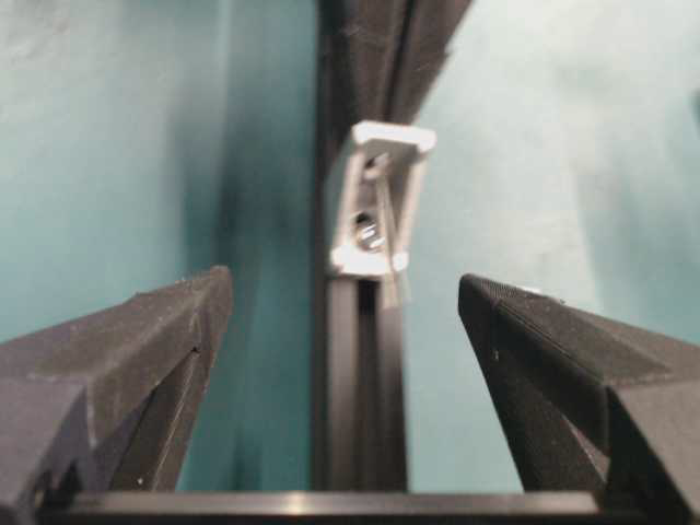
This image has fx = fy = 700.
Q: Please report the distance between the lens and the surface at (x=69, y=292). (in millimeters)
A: roughly 193 mm
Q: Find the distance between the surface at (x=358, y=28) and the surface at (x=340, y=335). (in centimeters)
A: roughly 7.5 cm
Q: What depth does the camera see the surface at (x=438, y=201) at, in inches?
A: roughly 9.7 in
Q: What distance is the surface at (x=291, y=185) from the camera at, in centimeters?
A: roughly 23.0 cm
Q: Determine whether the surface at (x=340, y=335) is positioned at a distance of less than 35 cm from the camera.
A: yes
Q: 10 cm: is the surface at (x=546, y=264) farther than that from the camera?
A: yes
